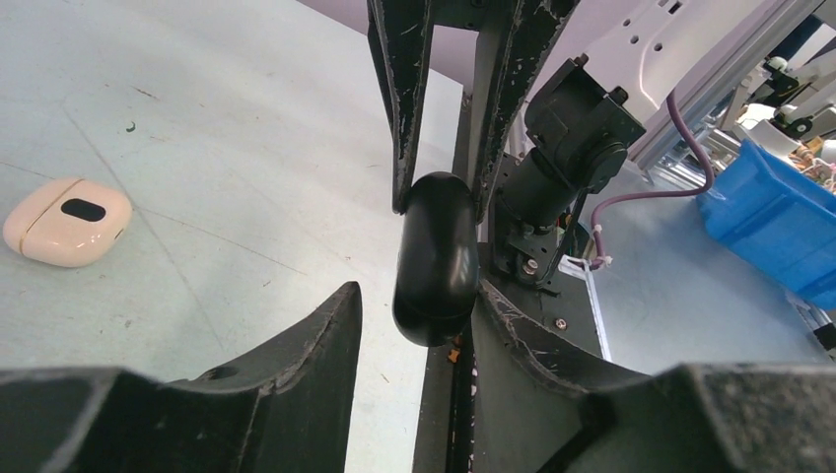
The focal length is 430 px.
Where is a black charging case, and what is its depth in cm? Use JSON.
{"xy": [437, 259], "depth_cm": 12.3}
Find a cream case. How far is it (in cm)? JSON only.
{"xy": [66, 222], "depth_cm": 21.6}
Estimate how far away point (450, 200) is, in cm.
14.0
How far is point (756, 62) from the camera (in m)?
0.581
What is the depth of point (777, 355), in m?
0.478
